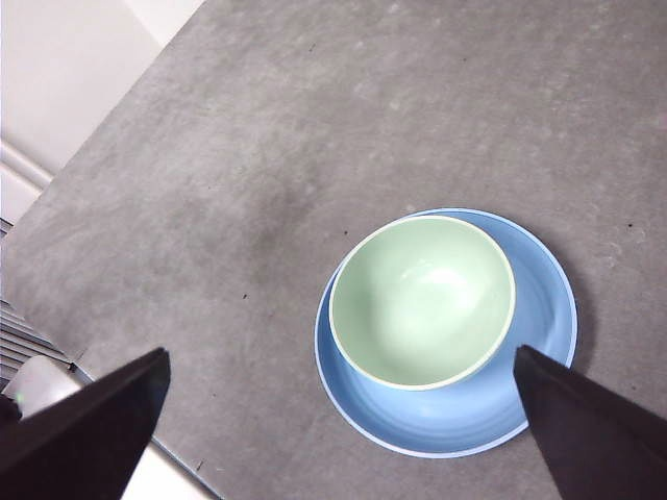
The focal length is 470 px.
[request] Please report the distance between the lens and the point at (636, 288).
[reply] Its depth is about 33.8 cm.
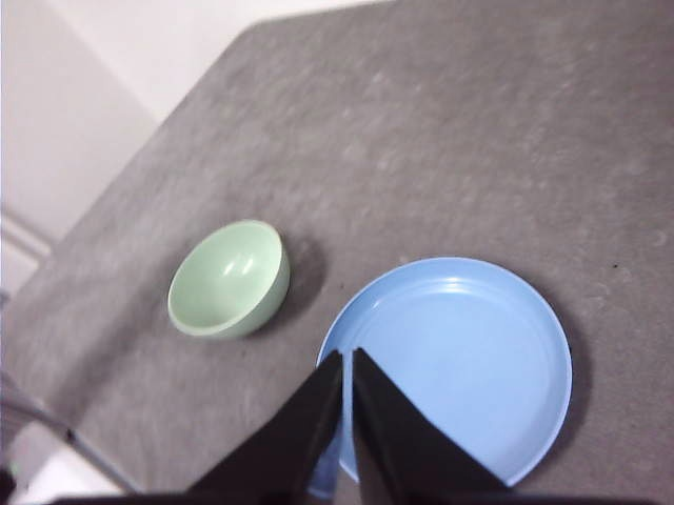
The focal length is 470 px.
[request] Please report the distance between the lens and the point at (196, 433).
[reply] Its depth is about 44.8 cm.
